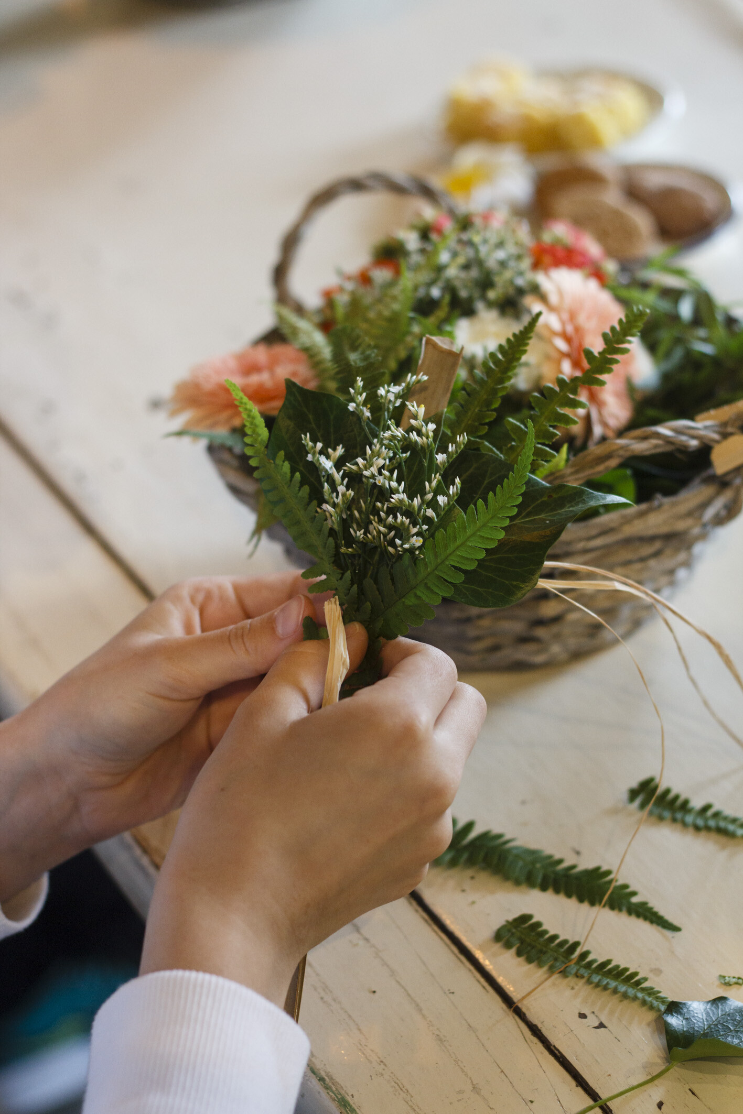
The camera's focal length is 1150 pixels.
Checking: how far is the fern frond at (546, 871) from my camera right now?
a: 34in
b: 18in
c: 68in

b

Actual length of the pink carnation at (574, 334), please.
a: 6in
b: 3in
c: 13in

b

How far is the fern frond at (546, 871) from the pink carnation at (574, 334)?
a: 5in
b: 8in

b

